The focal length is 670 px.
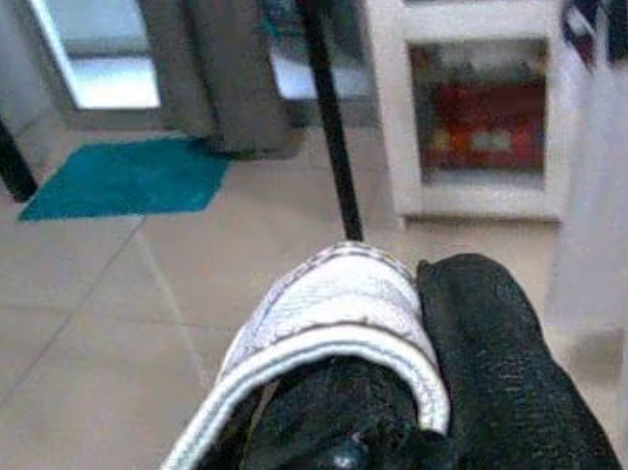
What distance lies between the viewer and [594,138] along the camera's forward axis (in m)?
0.574

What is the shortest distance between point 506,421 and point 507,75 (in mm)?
1107

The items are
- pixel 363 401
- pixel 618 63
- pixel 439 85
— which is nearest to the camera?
pixel 363 401

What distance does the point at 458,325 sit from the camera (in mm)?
71

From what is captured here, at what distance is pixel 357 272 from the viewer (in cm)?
8.1

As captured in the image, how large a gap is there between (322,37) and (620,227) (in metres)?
0.336

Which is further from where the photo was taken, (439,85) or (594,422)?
(439,85)

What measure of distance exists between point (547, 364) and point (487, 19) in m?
1.014

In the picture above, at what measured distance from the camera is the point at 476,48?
1.064 metres

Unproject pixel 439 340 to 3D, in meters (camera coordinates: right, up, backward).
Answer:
(0.013, -0.011, -0.071)

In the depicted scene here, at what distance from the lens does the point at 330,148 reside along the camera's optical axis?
2.382 feet

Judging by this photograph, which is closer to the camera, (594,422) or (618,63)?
(594,422)

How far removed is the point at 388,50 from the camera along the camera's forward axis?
1.066m

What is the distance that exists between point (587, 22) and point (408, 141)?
1.998 ft

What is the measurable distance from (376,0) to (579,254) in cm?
55.8

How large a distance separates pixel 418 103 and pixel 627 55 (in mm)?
640

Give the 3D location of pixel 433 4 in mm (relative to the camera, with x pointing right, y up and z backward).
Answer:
(183, 354, -1015)

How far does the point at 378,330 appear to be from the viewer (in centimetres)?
6.6

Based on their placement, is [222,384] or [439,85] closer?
[222,384]

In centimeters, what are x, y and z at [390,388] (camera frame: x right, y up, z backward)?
(0.7, -1.4, -6.2)

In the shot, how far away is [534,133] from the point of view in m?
1.144

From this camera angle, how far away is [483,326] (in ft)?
0.229

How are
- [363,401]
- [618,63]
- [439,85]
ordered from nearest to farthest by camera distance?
1. [363,401]
2. [618,63]
3. [439,85]
